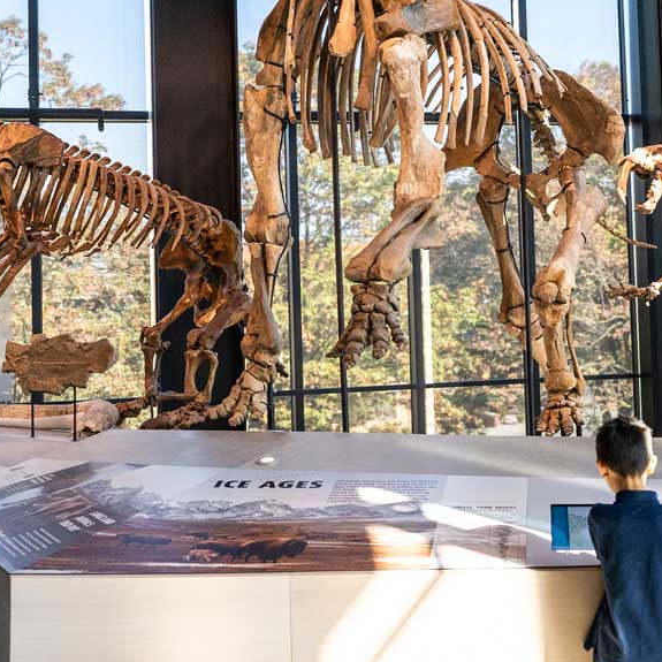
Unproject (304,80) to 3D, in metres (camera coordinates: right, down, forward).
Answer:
(-0.14, -1.29, 5.83)

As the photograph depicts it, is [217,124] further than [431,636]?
Yes

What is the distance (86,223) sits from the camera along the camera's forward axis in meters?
7.03

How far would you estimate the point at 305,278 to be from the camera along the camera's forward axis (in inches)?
454

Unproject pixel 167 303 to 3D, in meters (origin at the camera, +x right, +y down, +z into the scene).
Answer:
(-1.54, -0.28, 11.08)

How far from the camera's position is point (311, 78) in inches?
232

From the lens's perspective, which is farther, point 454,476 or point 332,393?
point 332,393

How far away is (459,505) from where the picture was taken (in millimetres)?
3833

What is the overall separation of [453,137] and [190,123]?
17.0 feet

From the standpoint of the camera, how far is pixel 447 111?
224 inches

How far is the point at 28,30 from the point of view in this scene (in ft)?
36.7

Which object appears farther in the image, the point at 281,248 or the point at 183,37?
the point at 183,37

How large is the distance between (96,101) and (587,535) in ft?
29.1

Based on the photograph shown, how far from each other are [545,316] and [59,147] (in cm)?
293

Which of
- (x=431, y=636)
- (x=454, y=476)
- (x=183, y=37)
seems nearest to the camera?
(x=431, y=636)

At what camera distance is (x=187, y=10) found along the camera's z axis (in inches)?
435

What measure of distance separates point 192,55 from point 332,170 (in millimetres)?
1794

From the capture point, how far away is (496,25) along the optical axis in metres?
6.14

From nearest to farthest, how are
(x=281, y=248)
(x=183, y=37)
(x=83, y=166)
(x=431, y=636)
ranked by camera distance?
(x=431, y=636)
(x=281, y=248)
(x=83, y=166)
(x=183, y=37)

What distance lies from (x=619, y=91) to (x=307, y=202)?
373 centimetres

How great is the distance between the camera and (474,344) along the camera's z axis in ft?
39.0

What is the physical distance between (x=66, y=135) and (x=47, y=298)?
1584 millimetres

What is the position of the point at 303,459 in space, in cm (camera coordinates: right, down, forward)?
(-11, 53, 489)
